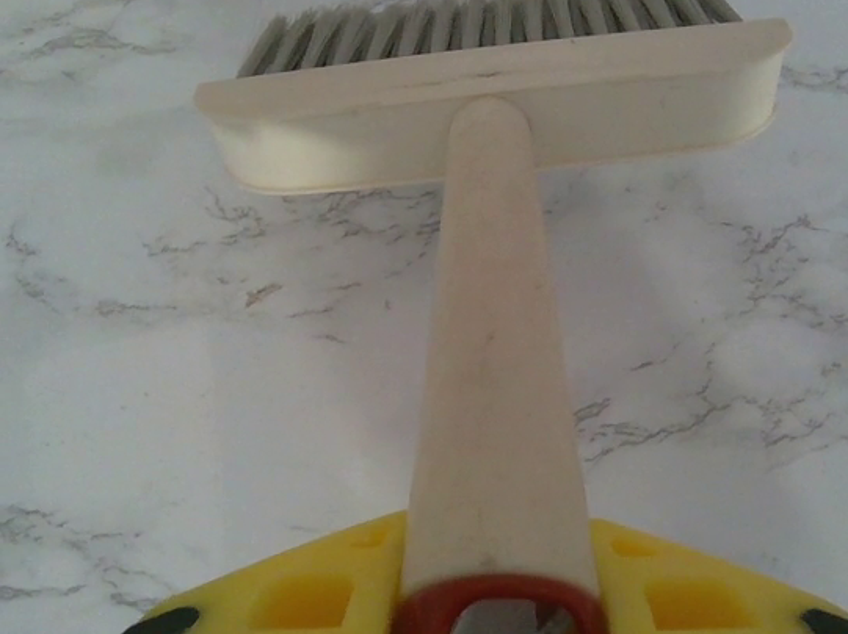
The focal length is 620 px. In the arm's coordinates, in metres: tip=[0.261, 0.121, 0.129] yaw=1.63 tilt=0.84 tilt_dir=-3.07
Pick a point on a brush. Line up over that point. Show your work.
Brush: at (500, 86)
Going straight down, the gripper lands at: (503, 548)
Error right in the picture ≈ -0.002 m
Error up in the picture ≈ 0.105 m
Picture right, in the arm's axes = (cos(yaw), sin(yaw)) = (cos(1.63), sin(1.63)) = (-0.059, 0.998)
Picture up, in the arm's axes = (-sin(yaw), cos(yaw)) = (-0.998, -0.059)
Move = error right * picture right + error up * picture up = -0.002 * (-0.059, 0.998) + 0.105 * (-0.998, -0.059) = (-0.105, -0.008) m
Goal = tip + move = (0.261, 0.121) + (-0.105, -0.008) = (0.156, 0.113) m
Distance to move = sqrt((-0.105)^2 + (-0.008)^2) = 0.105 m
Lined up before moving (within 0.02 m)? 0.105 >= 0.02, so no
